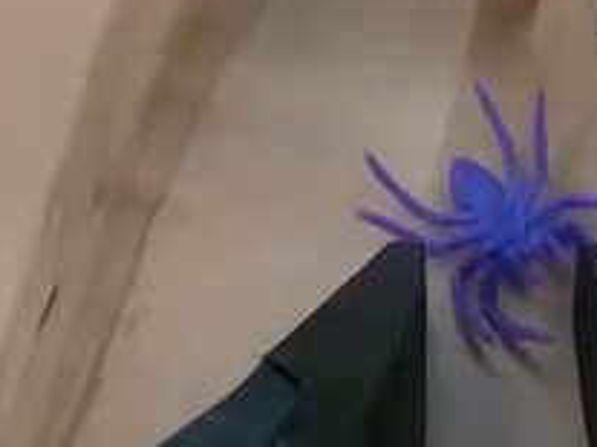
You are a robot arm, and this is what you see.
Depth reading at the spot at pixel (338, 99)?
129 mm

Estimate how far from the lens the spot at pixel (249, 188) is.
125 mm

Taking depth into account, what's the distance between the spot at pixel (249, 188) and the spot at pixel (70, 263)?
24 mm

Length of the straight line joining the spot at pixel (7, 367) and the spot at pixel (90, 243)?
18 mm

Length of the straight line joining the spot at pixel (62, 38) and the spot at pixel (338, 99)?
44 mm

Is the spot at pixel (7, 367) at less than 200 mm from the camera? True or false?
True

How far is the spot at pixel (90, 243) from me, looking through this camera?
125 mm

